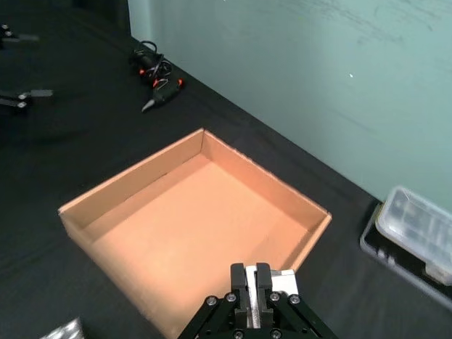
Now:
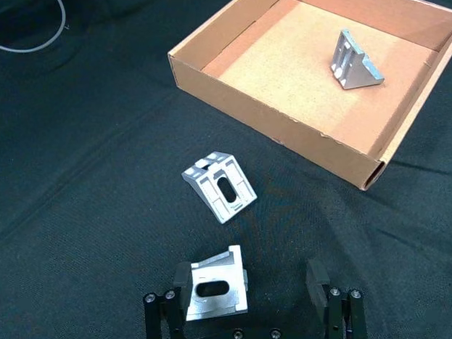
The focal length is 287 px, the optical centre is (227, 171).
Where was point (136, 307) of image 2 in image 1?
out of view
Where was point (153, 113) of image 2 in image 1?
[29, 260]
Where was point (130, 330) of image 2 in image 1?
out of view
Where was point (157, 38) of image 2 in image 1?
[68, 173]
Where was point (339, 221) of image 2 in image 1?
out of view
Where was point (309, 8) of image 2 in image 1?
[217, 169]
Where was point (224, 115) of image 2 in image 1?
[102, 273]
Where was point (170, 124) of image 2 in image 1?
[43, 277]
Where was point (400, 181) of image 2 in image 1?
out of view
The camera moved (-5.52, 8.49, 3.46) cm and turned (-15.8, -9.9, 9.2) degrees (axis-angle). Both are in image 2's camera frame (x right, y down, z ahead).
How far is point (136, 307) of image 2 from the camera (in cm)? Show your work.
Match in image 1: out of view, so can't triangulate
Depth by eye ≈ 19.2 cm
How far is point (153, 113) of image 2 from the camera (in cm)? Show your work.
Match in image 1: (29, 260)
Lens distortion: small
Without the rotation = (29, 260) rotated by (15.8, 9.9, -9.2) degrees = (111, 197)
Disparity in y = 197 − 113 = 84 px
Pixels from centre = 197 − 171 = 26 px
Depth = (focal length × move down − pixels from centre × move ahead) / disparity = (287 × 8.49 − 26 × 3.46) / 84 = (2436.63 − 89.96) / 84 = 2346.67 / 84 = 27.9 cm
